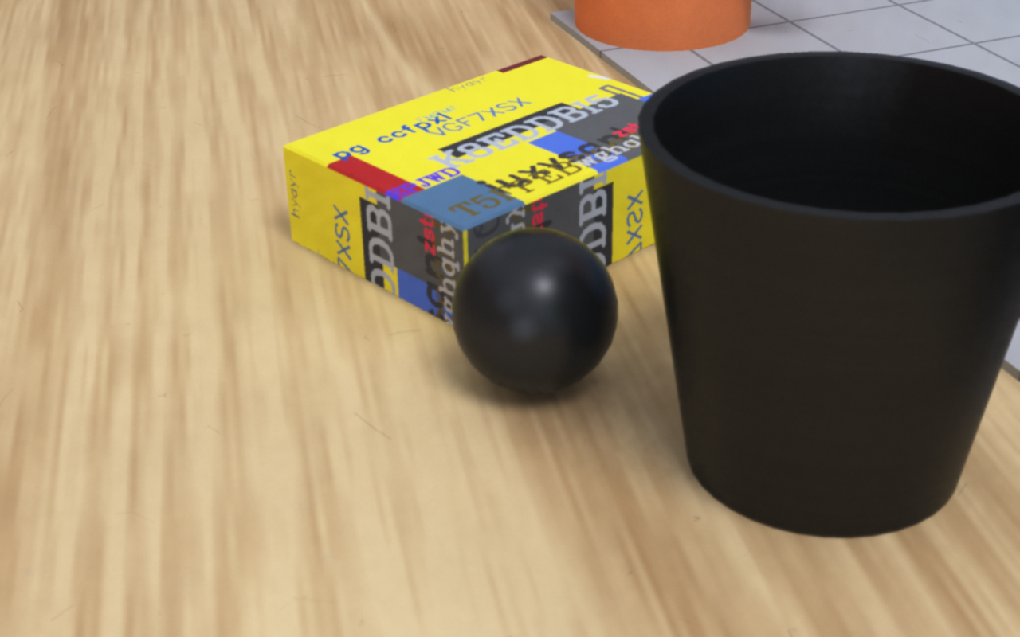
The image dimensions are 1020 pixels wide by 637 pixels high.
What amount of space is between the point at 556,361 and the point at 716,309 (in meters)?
0.060

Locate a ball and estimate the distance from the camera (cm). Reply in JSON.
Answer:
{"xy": [535, 310], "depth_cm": 33.8}

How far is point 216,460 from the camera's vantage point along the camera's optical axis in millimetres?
341

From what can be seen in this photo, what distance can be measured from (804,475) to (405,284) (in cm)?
13.4

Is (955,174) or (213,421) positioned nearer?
(955,174)

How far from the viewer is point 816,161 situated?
1.120 ft

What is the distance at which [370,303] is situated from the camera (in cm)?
40.2

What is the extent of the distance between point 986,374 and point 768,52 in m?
0.275

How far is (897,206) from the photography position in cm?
34.0

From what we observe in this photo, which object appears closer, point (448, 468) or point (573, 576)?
point (573, 576)

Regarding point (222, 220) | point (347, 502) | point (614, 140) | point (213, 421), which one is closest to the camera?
point (347, 502)

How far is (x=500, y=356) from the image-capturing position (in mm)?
343

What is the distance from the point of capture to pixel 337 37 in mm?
583

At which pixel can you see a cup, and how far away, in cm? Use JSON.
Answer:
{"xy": [831, 306], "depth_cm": 27.7}

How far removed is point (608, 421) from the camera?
13.84 inches

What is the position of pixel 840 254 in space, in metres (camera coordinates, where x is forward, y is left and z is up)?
(0.269, -0.058, 0.011)

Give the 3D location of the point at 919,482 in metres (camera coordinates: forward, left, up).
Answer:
(0.307, -0.082, -0.033)

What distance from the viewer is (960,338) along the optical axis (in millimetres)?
284

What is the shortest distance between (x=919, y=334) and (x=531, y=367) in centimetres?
9.4
